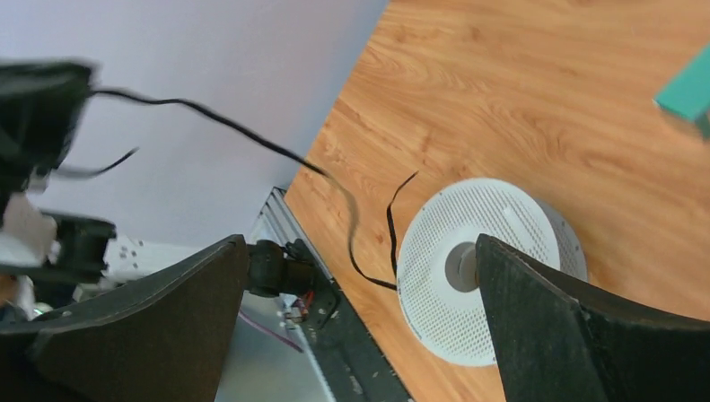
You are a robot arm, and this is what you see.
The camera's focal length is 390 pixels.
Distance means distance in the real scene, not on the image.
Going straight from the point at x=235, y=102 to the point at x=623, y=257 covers seven hundred thirty-two millimetres.
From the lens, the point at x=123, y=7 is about six hundred sixty millimetres away.
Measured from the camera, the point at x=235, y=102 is eight hundred sixteen millimetres away.
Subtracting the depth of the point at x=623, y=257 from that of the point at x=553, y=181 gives seventy-one millimetres.
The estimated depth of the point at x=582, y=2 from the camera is four hundred sixty-three millimetres.
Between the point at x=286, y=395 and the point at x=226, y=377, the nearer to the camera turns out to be the point at x=286, y=395.
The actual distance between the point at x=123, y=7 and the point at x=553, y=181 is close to seven hundred thirty-four millimetres.
